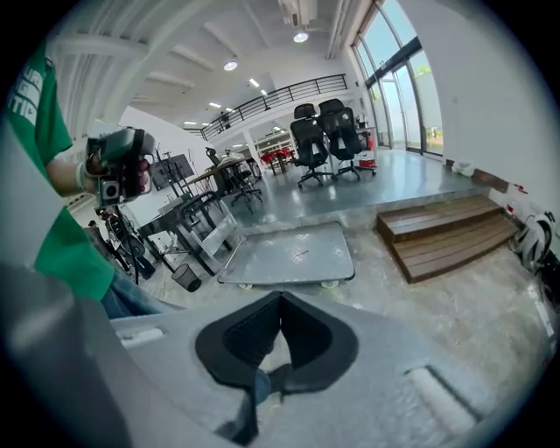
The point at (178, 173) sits 280.0 centimetres from the camera.
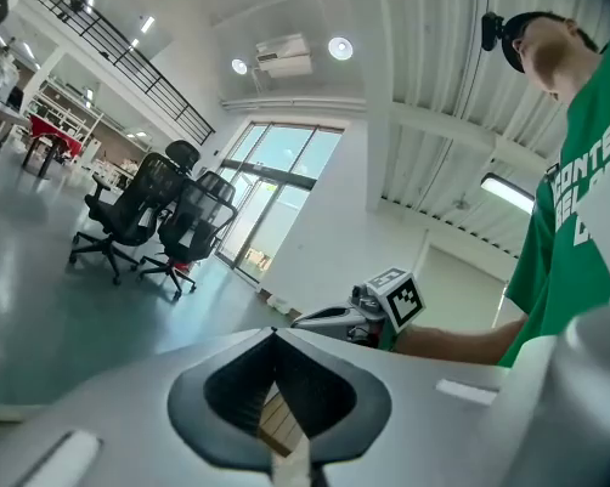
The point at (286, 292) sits 326.7 centimetres from the camera.
